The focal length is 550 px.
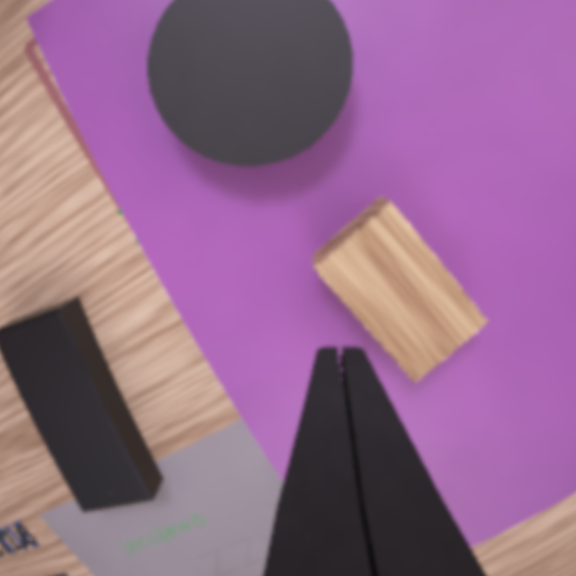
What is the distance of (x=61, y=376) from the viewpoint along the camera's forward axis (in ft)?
0.57

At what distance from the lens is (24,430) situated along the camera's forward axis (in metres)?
0.20

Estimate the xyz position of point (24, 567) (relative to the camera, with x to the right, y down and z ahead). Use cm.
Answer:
(-12.3, 13.8, 22.0)

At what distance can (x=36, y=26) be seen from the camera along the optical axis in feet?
0.53

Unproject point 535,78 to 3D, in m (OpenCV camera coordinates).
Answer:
(0.083, -0.067, 0.159)

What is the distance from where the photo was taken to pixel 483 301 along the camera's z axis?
17.8 cm

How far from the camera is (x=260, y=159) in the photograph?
15.0 cm

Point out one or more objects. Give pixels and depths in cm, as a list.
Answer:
- cap [250,66]: 14.4 cm
- block [397,288]: 15.5 cm

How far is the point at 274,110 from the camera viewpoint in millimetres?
147

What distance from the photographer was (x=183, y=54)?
0.471 ft

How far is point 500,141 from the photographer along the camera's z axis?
16.5 cm
